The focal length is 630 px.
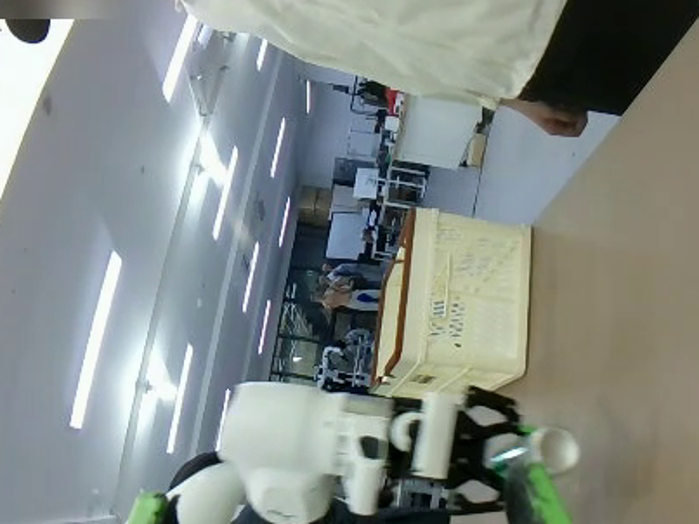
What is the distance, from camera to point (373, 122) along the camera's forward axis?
197.52 inches

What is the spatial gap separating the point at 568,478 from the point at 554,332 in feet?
0.702

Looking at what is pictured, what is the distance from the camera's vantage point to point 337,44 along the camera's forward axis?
834 millimetres

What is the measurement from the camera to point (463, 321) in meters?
0.924

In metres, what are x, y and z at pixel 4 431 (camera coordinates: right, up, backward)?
(-1.628, -0.765, -2.569)

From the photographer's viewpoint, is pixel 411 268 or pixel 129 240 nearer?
pixel 411 268

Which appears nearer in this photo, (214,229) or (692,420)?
(692,420)

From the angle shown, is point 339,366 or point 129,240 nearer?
point 129,240

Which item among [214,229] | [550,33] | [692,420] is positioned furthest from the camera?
[214,229]

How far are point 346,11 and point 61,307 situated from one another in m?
2.795

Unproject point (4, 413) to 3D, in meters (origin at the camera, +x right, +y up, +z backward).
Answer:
(-1.613, -0.678, -2.561)

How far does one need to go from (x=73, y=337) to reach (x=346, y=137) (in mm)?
2861

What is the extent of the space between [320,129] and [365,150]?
530mm

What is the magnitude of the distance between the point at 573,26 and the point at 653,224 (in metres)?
0.318

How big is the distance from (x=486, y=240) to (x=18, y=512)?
2817mm

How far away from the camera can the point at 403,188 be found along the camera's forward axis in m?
5.054

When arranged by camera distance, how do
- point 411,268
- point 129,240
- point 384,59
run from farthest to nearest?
1. point 129,240
2. point 411,268
3. point 384,59

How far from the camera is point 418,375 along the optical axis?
100.6 cm

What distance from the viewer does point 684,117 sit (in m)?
0.542

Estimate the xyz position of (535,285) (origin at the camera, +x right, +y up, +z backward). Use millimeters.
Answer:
(289, -34, -951)

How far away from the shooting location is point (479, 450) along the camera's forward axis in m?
0.599

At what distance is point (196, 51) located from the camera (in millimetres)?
4363

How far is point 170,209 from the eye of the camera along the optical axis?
448.0cm
